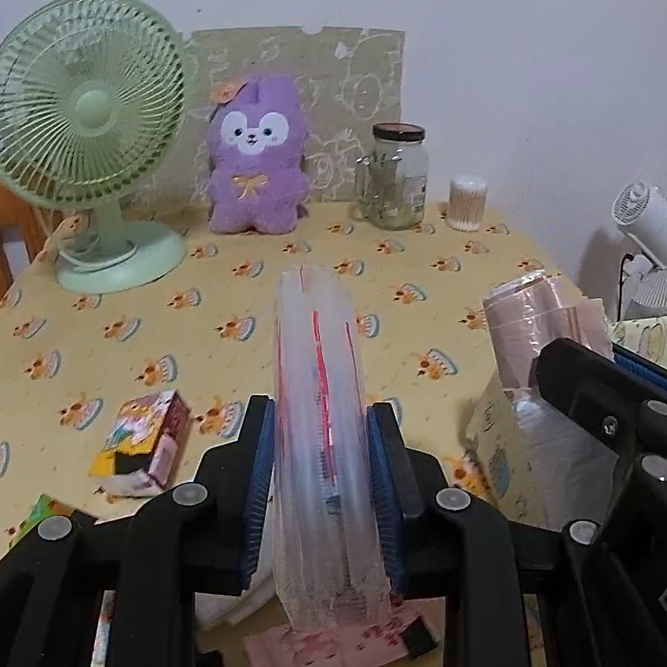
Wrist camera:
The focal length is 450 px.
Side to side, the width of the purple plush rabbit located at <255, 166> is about 12 centimeters.
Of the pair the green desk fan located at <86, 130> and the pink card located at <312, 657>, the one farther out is the green desk fan.
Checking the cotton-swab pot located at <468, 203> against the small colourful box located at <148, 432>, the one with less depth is the small colourful box.
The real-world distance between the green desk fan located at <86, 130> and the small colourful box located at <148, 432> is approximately 27 centimeters.
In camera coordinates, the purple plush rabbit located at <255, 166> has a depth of 56 centimeters.
